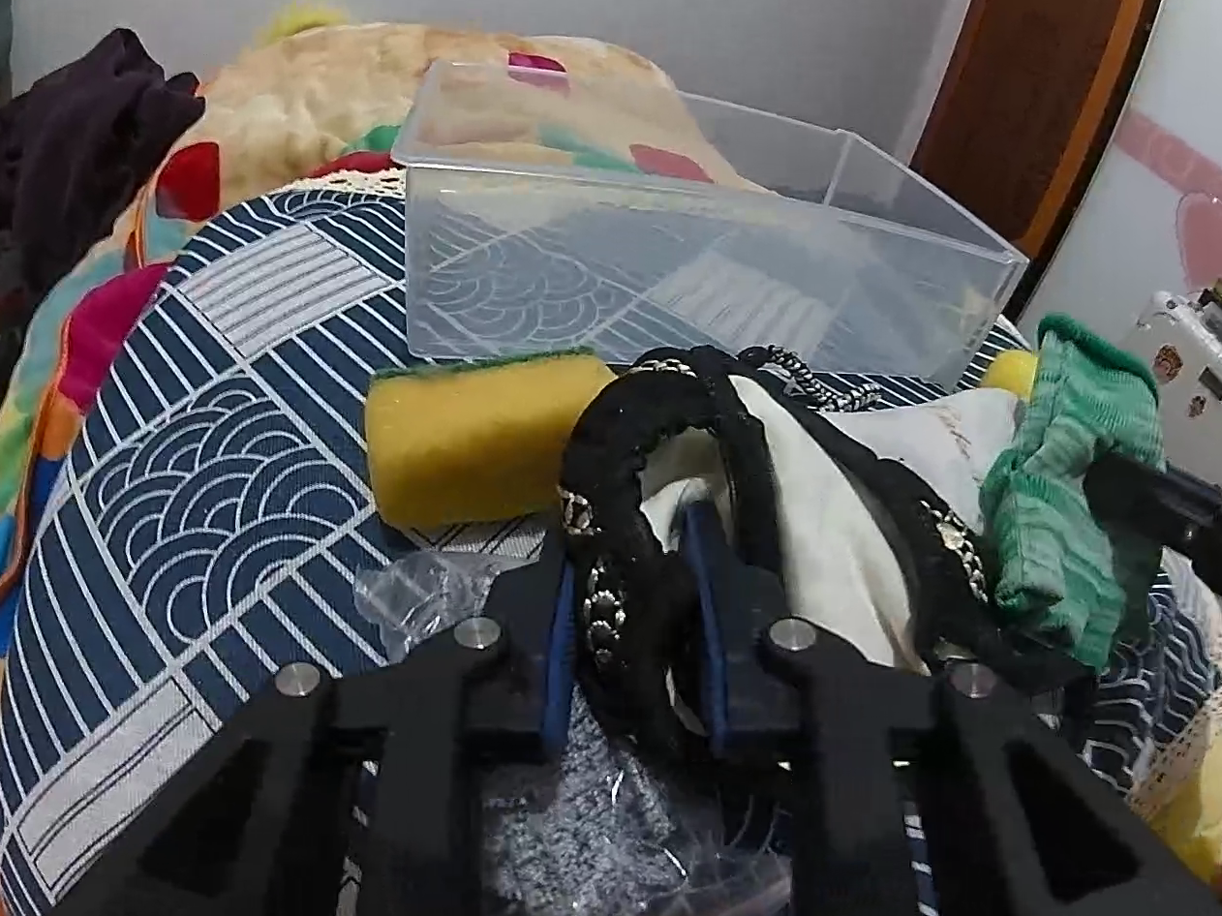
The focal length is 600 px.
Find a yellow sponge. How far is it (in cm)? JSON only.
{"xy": [462, 442], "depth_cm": 13.0}
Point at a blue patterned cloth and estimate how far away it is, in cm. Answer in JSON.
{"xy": [209, 525], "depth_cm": 12.3}
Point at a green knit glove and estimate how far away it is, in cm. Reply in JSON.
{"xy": [1070, 577], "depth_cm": 11.7}
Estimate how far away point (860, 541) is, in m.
0.124
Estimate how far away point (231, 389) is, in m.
0.157
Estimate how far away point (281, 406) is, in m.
0.159
